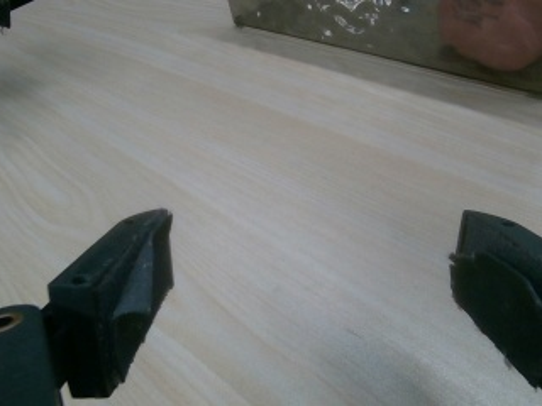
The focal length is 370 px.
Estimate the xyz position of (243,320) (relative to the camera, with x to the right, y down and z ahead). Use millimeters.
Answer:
(-11, 48, 151)

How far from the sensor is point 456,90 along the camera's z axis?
220 millimetres

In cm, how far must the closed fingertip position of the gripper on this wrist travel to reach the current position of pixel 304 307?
5.2

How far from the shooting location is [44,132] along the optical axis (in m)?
0.271

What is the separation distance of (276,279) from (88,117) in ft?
0.665

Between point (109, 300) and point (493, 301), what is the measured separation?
8.0cm

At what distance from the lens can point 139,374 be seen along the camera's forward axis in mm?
144

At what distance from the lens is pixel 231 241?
0.585ft

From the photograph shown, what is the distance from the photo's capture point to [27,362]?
52mm

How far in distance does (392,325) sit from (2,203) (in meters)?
0.233

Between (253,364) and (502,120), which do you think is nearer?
(253,364)

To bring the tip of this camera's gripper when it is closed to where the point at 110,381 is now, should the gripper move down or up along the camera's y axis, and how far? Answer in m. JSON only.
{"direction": "down", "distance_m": 0.027}

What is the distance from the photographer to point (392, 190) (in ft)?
0.592

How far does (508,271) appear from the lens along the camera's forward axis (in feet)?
0.244

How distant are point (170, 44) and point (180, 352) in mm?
277

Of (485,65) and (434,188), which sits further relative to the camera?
(485,65)

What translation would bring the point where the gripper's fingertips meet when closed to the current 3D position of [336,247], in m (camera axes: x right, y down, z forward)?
(0.019, 0.014, 0.053)

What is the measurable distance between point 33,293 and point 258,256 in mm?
111

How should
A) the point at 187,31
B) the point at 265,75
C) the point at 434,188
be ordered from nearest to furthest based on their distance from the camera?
the point at 434,188, the point at 265,75, the point at 187,31

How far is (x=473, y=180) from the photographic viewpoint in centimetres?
17.6

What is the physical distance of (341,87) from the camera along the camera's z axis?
0.243m

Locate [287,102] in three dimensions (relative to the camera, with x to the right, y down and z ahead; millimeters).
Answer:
(11, -67, 243)

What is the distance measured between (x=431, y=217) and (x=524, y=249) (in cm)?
9.7

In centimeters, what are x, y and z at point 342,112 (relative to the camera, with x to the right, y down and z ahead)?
(4.4, -5.6, 22.6)

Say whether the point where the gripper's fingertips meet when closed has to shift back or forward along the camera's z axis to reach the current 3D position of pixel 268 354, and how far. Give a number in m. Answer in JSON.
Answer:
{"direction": "forward", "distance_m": 0.028}

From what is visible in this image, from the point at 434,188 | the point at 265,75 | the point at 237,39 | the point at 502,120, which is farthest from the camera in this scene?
the point at 237,39

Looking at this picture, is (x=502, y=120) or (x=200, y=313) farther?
(x=502, y=120)
